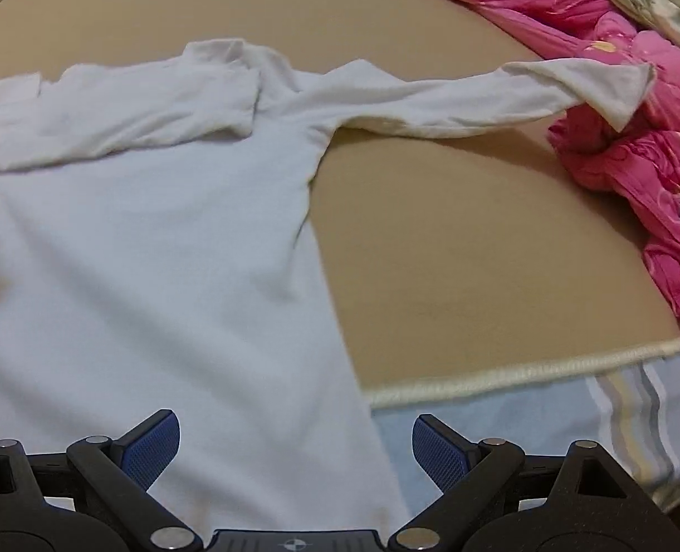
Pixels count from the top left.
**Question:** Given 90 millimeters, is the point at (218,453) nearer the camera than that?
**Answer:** Nope

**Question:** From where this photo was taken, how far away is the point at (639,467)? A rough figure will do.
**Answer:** It's 267 millimeters away.

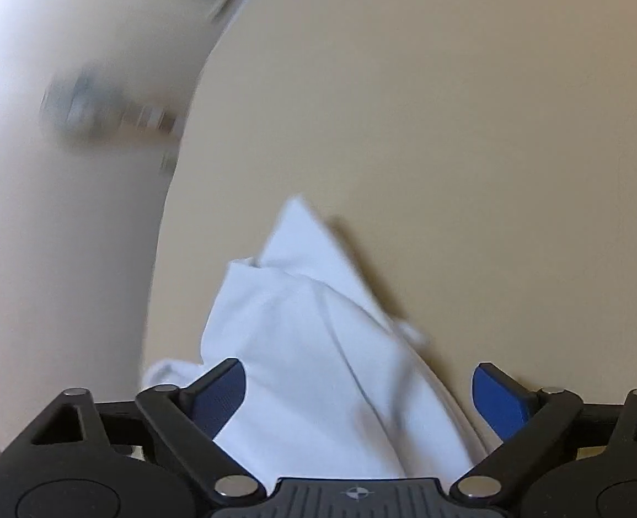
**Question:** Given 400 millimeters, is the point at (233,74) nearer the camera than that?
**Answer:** Nope

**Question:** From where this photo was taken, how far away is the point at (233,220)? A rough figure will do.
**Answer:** It's 508 millimeters away.

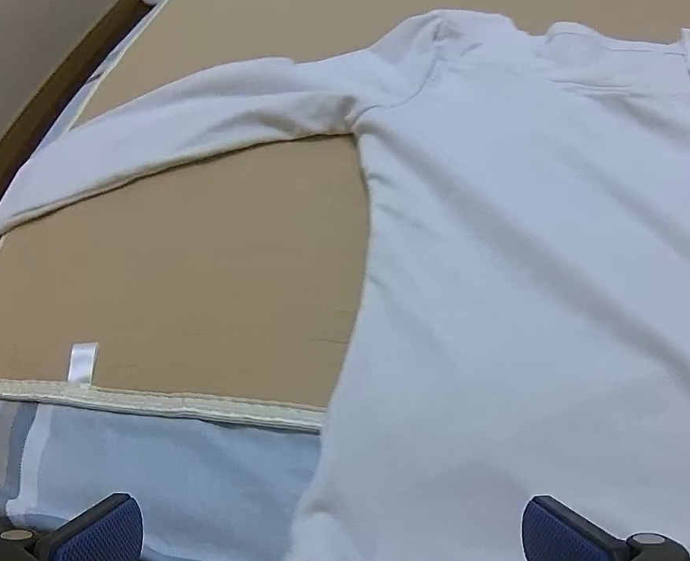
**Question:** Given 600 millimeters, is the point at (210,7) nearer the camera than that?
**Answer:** Nope

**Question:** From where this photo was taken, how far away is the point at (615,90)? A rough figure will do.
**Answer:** It's 484 millimeters away.

